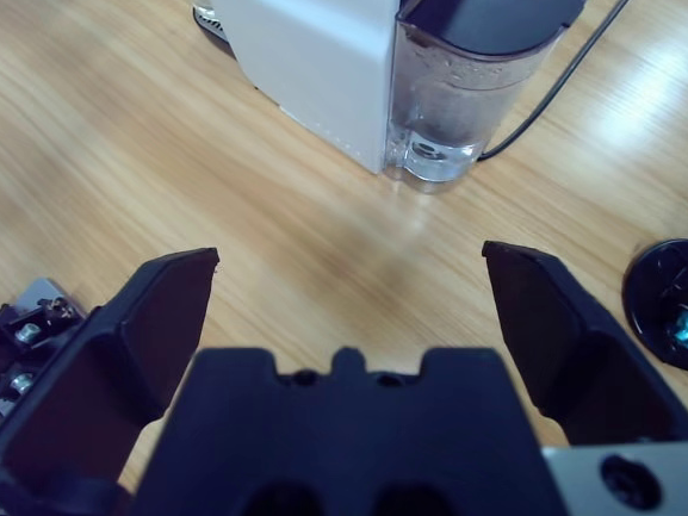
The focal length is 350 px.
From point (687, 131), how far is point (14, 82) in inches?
27.94

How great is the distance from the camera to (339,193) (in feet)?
1.109

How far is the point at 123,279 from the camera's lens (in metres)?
0.333

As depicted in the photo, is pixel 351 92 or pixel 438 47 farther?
pixel 351 92

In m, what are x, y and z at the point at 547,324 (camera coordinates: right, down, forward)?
(0.049, 0.016, 0.084)

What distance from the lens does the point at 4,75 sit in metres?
0.404

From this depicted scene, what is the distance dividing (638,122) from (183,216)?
17.50 inches

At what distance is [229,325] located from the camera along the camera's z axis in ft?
1.035

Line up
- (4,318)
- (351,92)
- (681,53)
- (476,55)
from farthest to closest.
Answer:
(681,53)
(4,318)
(351,92)
(476,55)

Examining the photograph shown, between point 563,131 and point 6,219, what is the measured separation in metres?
0.559

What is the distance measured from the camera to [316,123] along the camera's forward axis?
330 mm

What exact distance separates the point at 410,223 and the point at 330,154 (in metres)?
0.104

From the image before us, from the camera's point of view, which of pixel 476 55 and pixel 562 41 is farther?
pixel 562 41

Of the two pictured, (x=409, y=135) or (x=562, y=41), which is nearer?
(x=409, y=135)

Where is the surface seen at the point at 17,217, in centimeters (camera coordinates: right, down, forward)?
(-33.2, -4.1, 35.9)

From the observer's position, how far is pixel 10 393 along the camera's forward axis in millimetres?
275

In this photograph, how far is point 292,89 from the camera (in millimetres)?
311

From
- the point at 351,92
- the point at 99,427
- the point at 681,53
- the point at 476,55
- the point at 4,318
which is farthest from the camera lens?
the point at 681,53

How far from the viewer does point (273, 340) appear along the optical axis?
0.310 m

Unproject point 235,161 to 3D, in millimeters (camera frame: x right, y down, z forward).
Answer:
(-107, -95, 354)

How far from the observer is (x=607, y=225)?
0.313 meters

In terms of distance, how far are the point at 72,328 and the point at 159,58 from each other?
291mm

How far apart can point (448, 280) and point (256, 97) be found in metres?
0.266
